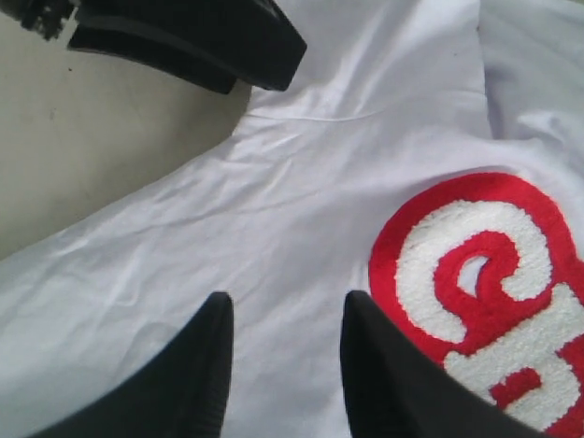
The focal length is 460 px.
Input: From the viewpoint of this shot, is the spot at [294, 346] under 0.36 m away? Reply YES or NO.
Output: YES
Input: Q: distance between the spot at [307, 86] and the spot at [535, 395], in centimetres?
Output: I'd say 16.7 cm.
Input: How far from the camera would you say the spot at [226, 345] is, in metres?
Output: I'd say 0.100 m.
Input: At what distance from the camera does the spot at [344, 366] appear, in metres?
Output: I'd estimate 0.112 m.
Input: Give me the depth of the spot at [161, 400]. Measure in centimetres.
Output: The camera is 7.0 cm from the spot at [161, 400].
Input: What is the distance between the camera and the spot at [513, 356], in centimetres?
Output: That's 20.3 cm.
